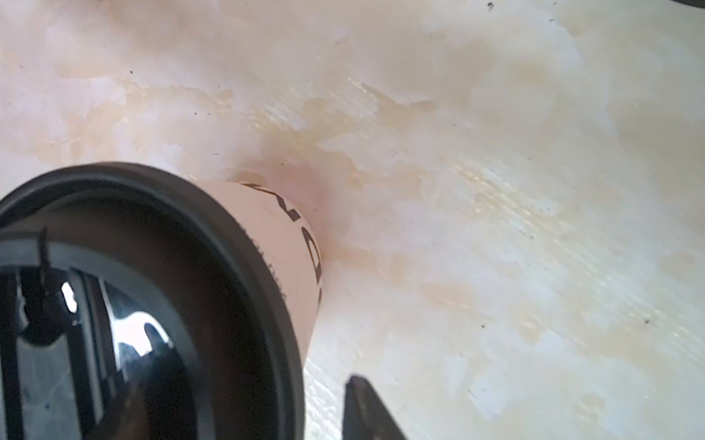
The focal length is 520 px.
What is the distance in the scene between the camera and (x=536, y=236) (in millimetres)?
208

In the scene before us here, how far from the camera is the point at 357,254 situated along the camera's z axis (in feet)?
0.707

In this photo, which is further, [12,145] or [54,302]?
[12,145]

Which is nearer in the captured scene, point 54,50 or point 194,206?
point 194,206

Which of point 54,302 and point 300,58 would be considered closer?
point 54,302

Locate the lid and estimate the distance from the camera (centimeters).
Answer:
[217,279], 9.9 centimeters

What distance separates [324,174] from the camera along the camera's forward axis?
8.37 inches

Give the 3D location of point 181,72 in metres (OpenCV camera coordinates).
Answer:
(-0.074, -0.059, 0.213)

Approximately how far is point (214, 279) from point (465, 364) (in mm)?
139

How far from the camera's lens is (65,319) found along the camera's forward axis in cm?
9.3

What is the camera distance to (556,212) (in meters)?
0.207

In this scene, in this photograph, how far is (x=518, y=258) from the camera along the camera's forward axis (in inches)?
8.27

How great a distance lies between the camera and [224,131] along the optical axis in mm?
214

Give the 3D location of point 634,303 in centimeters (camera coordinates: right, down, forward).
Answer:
(9.1, 2.3, 20.8)

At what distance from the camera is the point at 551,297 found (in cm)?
21.1

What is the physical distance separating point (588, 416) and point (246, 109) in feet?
0.517

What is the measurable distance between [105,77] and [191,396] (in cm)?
17.2

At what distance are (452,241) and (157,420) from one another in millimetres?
138
